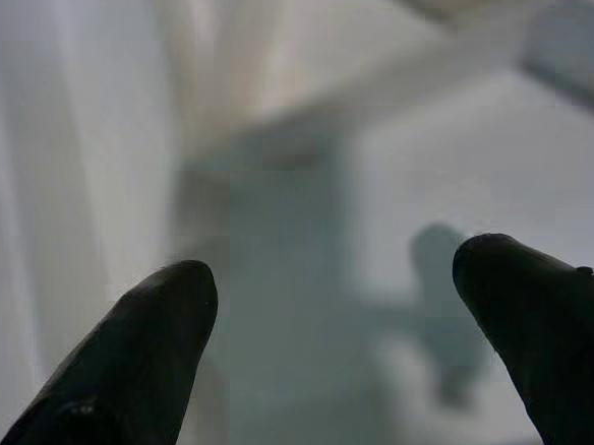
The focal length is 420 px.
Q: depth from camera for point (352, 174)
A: roughly 13.0 cm
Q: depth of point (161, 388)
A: roughly 7.0 cm
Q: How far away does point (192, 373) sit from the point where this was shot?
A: roughly 8.3 cm
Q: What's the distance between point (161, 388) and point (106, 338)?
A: roughly 1.4 cm
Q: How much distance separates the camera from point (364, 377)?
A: roughly 12.1 cm
